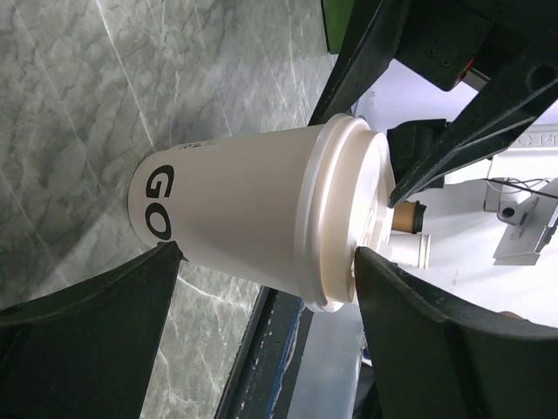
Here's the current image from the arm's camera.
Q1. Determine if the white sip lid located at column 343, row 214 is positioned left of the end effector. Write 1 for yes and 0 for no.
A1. 0

